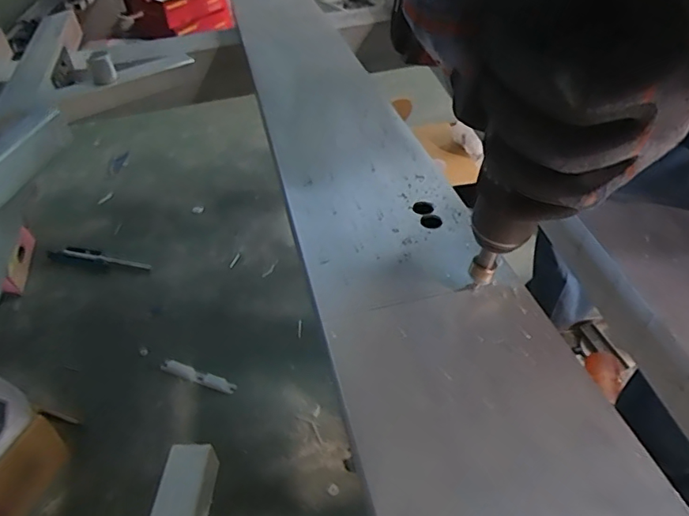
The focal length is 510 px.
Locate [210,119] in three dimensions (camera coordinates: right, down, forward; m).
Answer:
(-0.468, -0.485, 1.778)

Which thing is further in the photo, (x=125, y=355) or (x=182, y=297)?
(x=182, y=297)

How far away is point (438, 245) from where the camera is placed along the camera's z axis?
0.41 meters

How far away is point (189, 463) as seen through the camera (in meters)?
0.31

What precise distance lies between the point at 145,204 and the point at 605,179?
1489 millimetres

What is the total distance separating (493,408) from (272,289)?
98.4 cm

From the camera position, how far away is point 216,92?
0.99 metres

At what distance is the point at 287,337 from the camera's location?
3.750ft

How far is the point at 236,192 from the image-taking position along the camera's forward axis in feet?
5.05

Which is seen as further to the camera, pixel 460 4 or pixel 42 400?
pixel 42 400

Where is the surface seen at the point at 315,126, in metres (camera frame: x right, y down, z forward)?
(-0.032, -0.146, 0.565)

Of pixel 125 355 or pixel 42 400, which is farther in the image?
pixel 125 355

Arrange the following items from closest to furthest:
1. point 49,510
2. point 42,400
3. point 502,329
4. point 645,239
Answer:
point 502,329
point 645,239
point 49,510
point 42,400

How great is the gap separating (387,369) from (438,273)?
0.10m

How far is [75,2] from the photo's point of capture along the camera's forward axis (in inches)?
83.09

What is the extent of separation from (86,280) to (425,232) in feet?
3.65

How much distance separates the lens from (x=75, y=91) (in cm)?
62.2

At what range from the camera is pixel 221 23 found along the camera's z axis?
2.25m

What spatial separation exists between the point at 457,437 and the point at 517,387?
5.2 centimetres

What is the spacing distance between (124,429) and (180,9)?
1.73 m

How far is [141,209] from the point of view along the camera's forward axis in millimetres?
1517

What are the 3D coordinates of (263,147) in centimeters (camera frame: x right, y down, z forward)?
(-26.2, -35.9, 164.3)

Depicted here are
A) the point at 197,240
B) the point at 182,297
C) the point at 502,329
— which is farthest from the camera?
the point at 197,240
